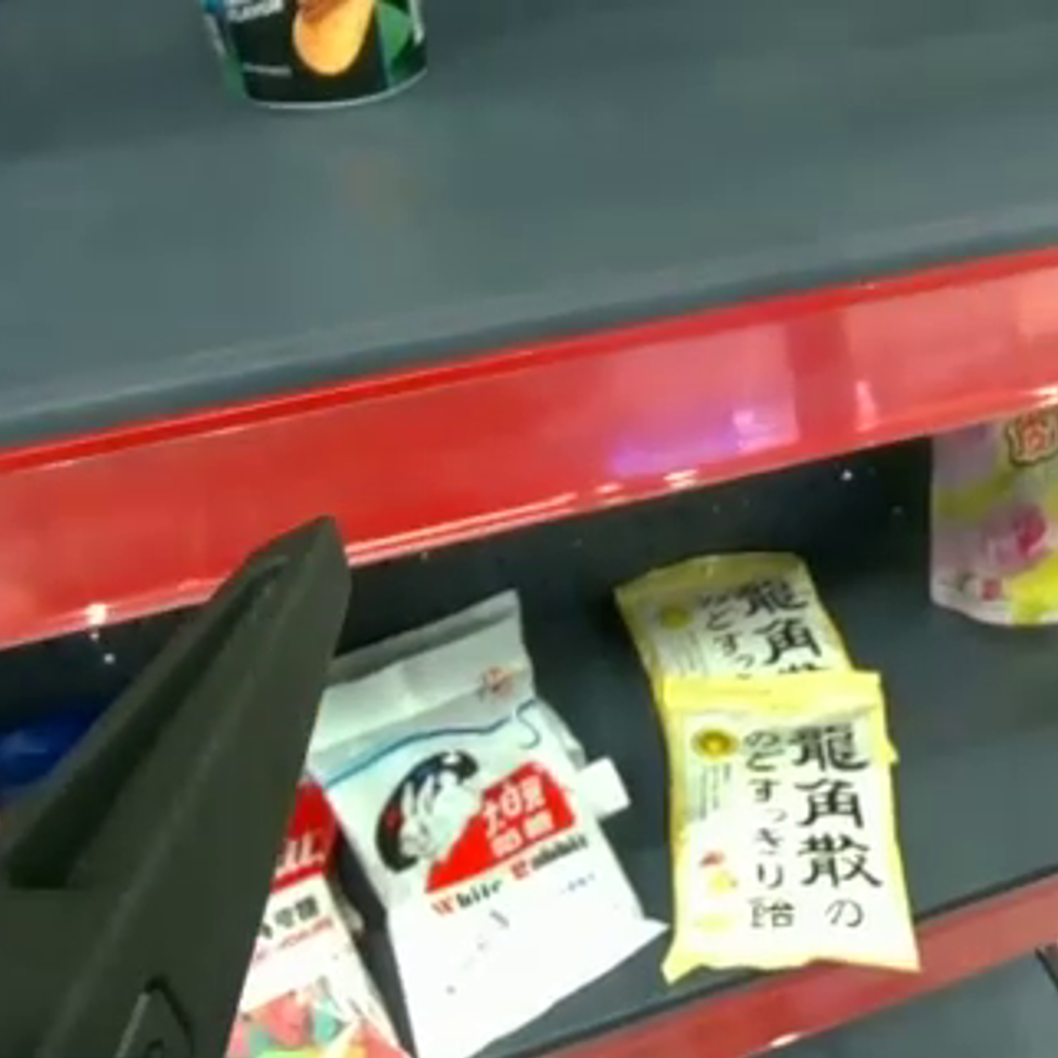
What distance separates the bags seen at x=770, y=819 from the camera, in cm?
60.5 cm
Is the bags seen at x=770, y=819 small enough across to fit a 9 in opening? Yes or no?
yes
